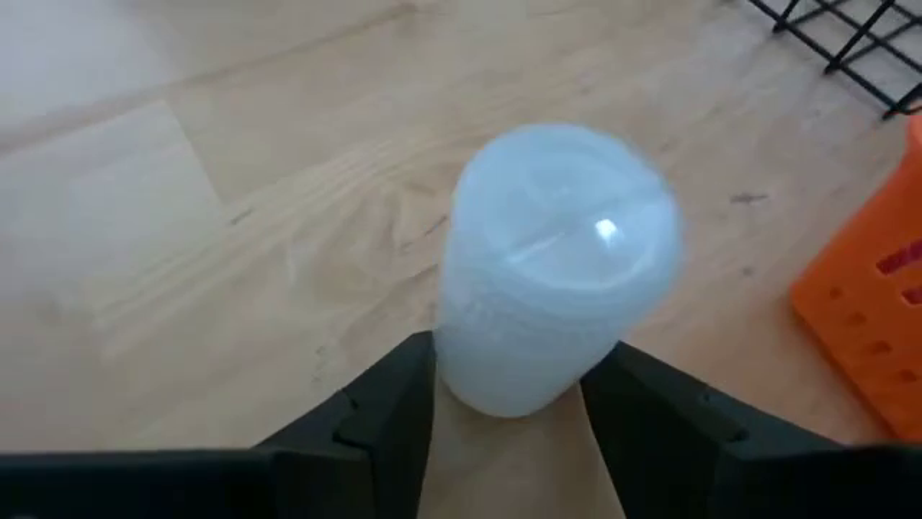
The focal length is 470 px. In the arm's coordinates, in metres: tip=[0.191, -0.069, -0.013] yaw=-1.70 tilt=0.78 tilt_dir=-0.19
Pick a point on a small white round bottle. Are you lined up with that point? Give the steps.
Small white round bottle: at (555, 267)
Spot straight below the gripper: (508, 345)
Error right in the image ≈ 0.000 m
Error up in the image ≈ -0.001 m
Image right, in the arm's axes = (cos(yaw), sin(yaw)) = (cos(-1.70), sin(-1.70)) = (-0.129, -0.992)
Image up, in the arm's axes = (-sin(yaw), cos(yaw)) = (0.992, -0.129)
Move = error right × image right + error up × image up = 0.000 × (-0.129, -0.992) + (-0.001) × (0.992, -0.129) = (-0.001, 0.000) m
Goal = tip + move = (0.191, -0.069) + (-0.001, 0.000) = (0.190, -0.069) m
Distance to move = √((-0.001)² + 0.000²) = 0.001 m
Lined up (within 0.02 m)? 0.001 < 0.02, so yes
